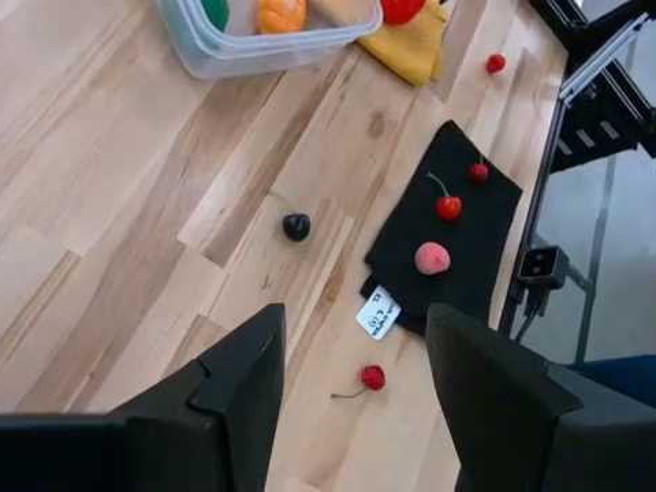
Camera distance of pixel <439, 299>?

About 46.1 cm

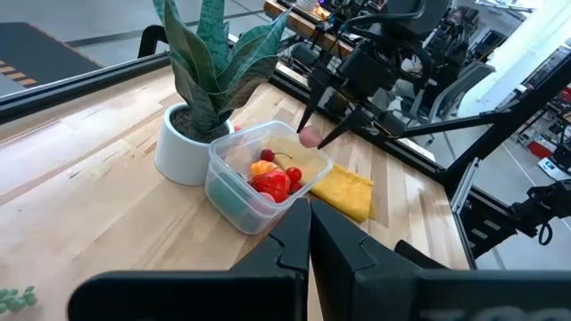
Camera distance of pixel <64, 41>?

About 214.9 cm

